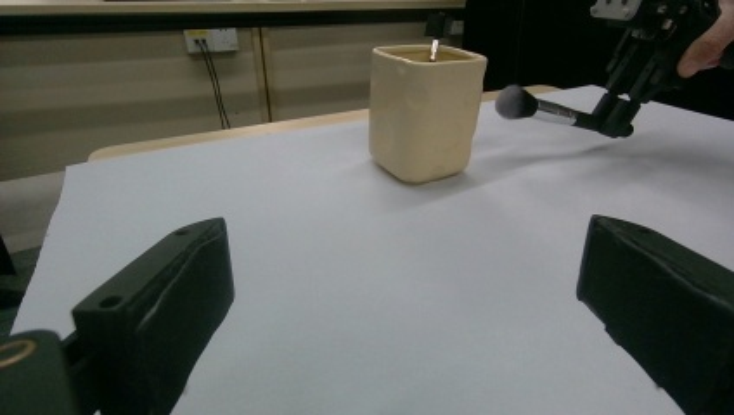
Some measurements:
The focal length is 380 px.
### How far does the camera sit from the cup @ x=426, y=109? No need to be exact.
Around 30 cm.

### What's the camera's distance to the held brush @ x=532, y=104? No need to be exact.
That's 37 cm.

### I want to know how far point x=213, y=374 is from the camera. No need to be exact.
Roughly 18 cm from the viewpoint.

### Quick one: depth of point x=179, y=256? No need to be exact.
About 7 cm from the camera.

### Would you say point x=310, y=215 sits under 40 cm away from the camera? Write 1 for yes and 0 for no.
1

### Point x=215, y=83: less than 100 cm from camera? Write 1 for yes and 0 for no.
0

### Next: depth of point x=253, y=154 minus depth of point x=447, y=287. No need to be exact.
Close to 16 cm.

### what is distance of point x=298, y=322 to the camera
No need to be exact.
It's about 21 cm away.

